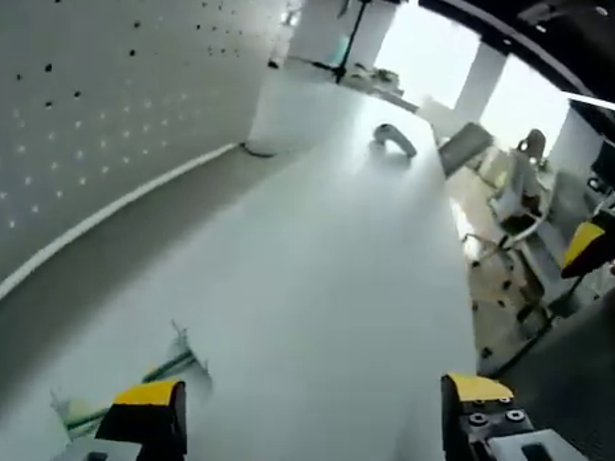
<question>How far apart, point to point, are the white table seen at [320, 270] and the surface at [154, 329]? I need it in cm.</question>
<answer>About 15.1cm.</answer>
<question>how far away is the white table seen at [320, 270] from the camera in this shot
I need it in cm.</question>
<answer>About 25.4cm.</answer>
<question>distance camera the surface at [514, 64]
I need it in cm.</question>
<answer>Estimated at 351.2cm.</answer>
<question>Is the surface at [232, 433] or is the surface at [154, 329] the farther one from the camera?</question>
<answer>I think the surface at [154, 329].</answer>
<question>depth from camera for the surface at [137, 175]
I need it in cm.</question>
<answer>About 24.9cm.</answer>
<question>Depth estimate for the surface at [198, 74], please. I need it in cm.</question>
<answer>25.8cm, roughly.</answer>
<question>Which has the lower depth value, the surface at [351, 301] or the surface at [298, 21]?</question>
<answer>Going with the surface at [351, 301].</answer>
